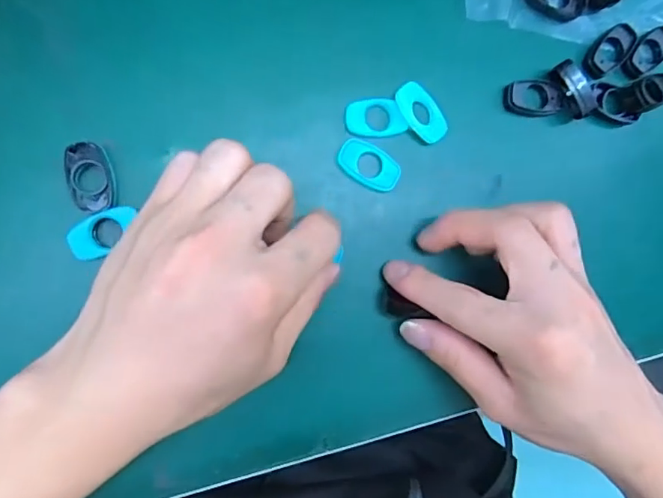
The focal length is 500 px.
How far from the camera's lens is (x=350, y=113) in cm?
25.2

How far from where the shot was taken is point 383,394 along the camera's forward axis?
0.851 feet

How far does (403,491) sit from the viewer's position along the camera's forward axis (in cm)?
30.7

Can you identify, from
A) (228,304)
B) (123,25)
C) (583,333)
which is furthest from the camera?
(123,25)

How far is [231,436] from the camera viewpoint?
0.251m

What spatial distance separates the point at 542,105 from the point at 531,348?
0.137 metres

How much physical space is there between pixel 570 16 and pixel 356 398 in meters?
0.233

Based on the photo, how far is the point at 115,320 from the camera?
178 mm

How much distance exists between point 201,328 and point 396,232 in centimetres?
12.5

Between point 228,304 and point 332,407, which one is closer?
point 228,304

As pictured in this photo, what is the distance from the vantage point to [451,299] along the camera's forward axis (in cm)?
22.5

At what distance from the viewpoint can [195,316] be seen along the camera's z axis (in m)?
0.171

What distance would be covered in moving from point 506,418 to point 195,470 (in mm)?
151

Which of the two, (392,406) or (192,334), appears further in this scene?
(392,406)

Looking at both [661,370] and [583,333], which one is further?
[661,370]

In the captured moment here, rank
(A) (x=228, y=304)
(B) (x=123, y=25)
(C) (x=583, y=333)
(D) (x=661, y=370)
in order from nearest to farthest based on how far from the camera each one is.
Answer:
(A) (x=228, y=304) < (C) (x=583, y=333) < (B) (x=123, y=25) < (D) (x=661, y=370)

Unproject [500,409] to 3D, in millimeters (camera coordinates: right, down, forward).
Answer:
(76, 72, 224)

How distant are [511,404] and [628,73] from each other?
193 millimetres

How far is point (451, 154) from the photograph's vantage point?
26.1 centimetres

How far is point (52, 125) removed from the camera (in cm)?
23.3

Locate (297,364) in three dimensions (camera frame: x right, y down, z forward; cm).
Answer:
(-1.7, 6.0, 25.7)

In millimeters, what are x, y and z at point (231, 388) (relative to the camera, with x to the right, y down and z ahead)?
(-38, 53, 188)

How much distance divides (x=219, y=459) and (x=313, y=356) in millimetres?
68
